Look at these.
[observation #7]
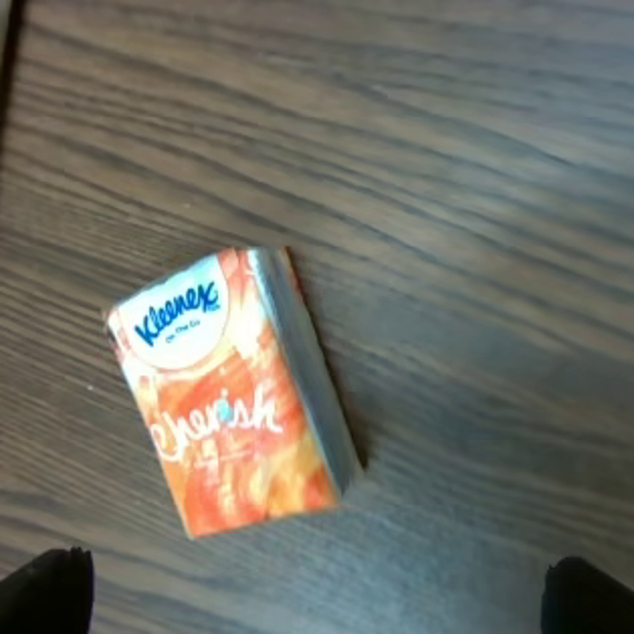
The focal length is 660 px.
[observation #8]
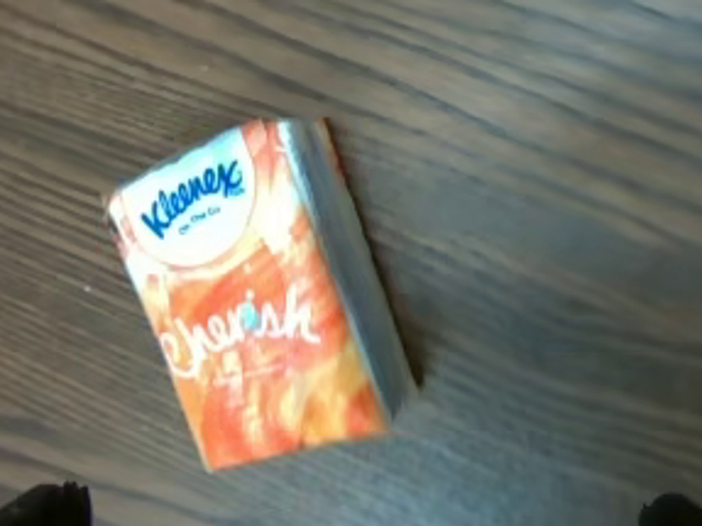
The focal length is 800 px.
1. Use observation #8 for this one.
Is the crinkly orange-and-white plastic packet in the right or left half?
left
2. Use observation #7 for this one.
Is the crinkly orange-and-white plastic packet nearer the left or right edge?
left
